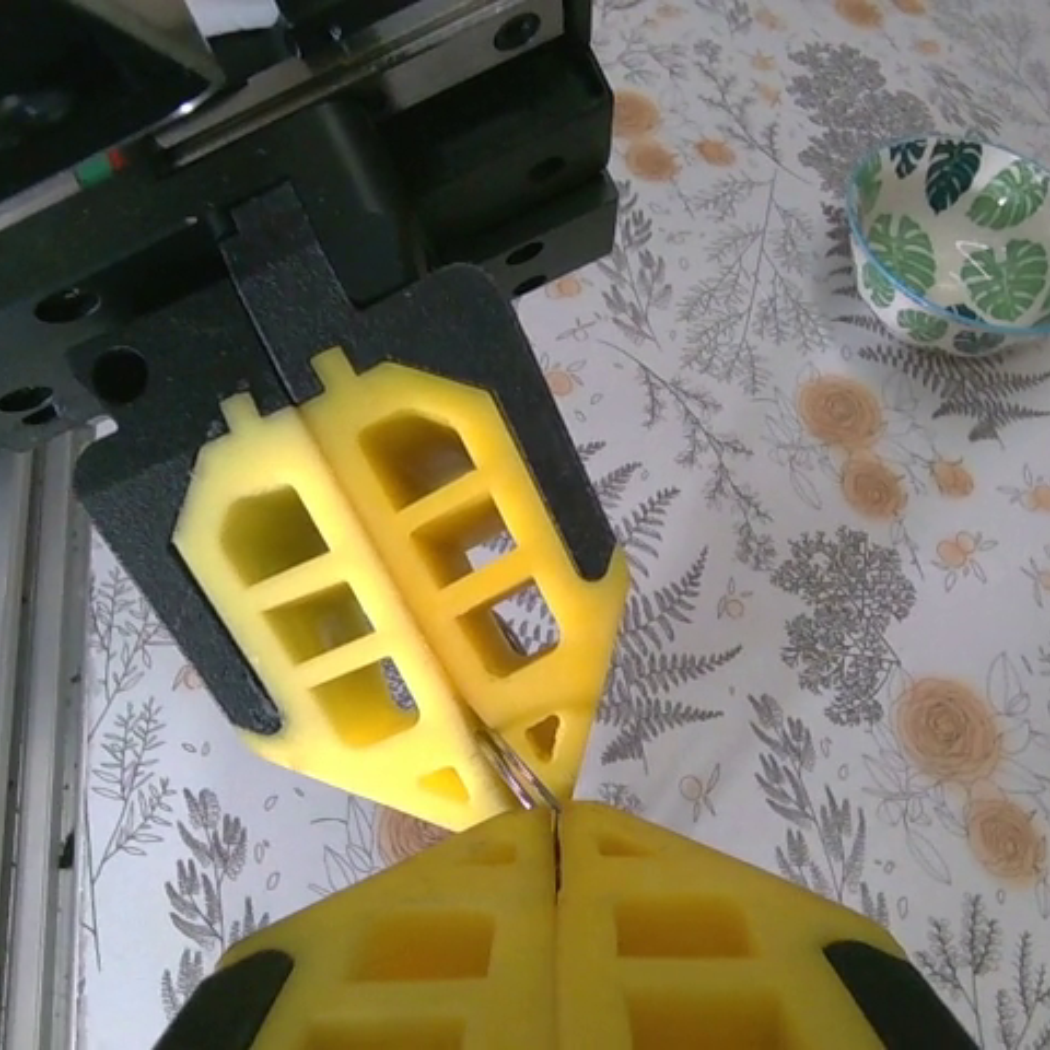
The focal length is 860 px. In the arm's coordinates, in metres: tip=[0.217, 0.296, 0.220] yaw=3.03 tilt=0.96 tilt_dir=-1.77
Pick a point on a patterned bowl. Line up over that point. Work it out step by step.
Patterned bowl: pixel (983, 252)
Going straight down, the gripper lands at: (470, 953)
Error right in the image: about 0.246 m
Error up in the image: about 0.310 m
Image right, in the arm's axes = (cos(yaw), sin(yaw)) = (cos(3.03), sin(3.03)) = (-0.994, 0.111)
Image up, in the arm's axes = (-sin(yaw), cos(yaw)) = (-0.111, -0.994)
Move = error right * image right + error up * image up = 0.246 * (-0.994, 0.111) + 0.310 * (-0.111, -0.994) = (-0.279, -0.281) m
Target = tip + move = (0.217, 0.296) + (-0.279, -0.281) = (-0.062, 0.015) m
Distance to move = sqrt((-0.279)^2 + (-0.281)^2) = 0.396 m
Lined up before the move (within 0.02 m)? 0.396 >= 0.02, so no
